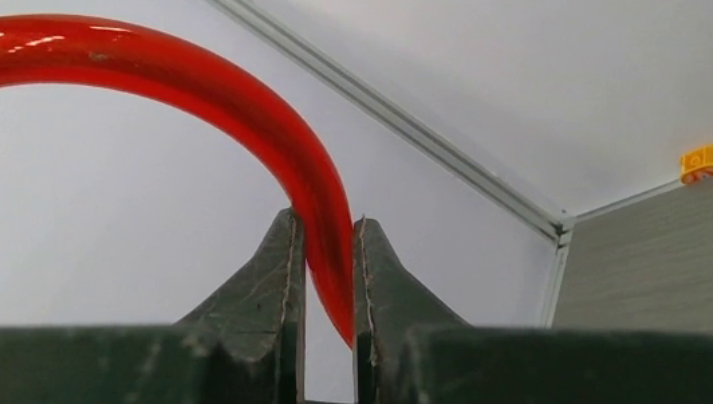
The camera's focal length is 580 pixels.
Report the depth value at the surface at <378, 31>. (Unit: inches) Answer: In this image, the depth of the surface at <378, 31> is roughly 32.9 in.
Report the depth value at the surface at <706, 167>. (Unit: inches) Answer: In this image, the depth of the surface at <706, 167> is roughly 29.9 in.
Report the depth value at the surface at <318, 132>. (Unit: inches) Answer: In this image, the depth of the surface at <318, 132> is roughly 35.4 in.
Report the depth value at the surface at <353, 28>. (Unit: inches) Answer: In this image, the depth of the surface at <353, 28> is roughly 33.4 in.
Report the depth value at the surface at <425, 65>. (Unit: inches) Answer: In this image, the depth of the surface at <425, 65> is roughly 33.6 in.
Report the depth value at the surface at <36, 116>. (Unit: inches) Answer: In this image, the depth of the surface at <36, 116> is roughly 28.3 in.
